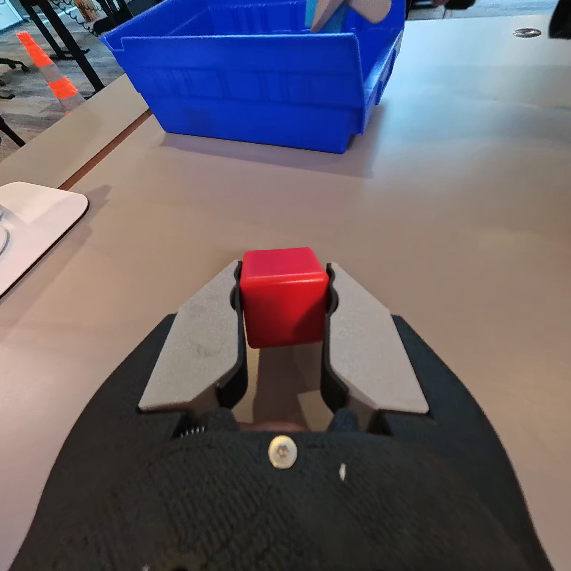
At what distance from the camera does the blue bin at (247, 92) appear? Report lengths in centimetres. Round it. about 25 cm
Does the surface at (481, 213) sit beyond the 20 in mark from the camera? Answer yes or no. no
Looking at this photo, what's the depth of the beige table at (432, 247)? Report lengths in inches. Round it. about 8 in
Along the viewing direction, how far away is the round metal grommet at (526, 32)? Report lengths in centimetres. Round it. about 36 cm
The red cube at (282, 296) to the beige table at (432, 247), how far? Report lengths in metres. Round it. about 0.16 m
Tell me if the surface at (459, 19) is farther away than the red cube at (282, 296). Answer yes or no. yes
